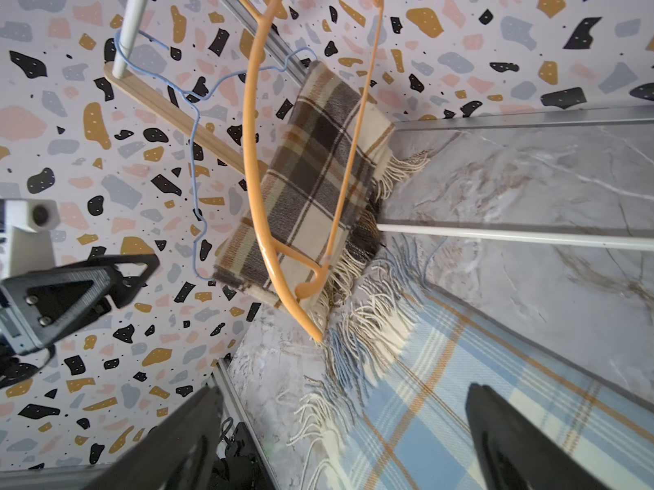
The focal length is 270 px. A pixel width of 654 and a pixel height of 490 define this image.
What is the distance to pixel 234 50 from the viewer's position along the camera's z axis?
63.2 cm

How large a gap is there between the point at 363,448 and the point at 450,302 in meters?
0.236

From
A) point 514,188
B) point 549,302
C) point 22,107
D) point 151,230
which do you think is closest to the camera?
point 549,302

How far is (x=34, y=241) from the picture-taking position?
0.966 feet

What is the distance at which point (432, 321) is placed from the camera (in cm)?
39.4

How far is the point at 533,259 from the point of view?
346 mm

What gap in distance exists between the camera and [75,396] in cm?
64.1

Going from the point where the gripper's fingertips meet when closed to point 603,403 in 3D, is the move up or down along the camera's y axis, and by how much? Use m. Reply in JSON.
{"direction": "down", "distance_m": 0.094}

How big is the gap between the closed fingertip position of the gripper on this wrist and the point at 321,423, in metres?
0.452

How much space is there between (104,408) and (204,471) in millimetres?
810

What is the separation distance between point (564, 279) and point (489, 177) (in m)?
0.189

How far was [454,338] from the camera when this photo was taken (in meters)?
0.364

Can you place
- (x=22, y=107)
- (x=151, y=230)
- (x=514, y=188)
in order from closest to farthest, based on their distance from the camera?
(x=514, y=188) → (x=22, y=107) → (x=151, y=230)

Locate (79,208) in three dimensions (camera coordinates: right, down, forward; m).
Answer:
(-0.478, -0.067, 0.570)

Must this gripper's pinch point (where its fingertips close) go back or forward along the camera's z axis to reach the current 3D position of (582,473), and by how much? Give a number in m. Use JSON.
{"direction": "back", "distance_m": 0.040}

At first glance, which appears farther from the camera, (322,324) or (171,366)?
(171,366)

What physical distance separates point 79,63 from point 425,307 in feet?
2.344

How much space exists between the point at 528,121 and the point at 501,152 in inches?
2.40

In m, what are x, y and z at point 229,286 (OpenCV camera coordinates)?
(-0.144, 0.059, 0.425)

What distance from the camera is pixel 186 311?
0.723 meters

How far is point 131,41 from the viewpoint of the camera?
318 mm

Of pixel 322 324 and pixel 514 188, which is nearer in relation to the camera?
pixel 514 188

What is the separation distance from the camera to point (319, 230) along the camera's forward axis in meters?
0.481

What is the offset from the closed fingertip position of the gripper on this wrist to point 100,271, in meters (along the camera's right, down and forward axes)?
(-0.226, -0.026, 0.189)

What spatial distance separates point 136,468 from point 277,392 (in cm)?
58.3

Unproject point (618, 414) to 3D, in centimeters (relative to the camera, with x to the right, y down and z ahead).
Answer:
(27.4, 14.9, 23.8)

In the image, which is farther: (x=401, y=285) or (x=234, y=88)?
(x=234, y=88)
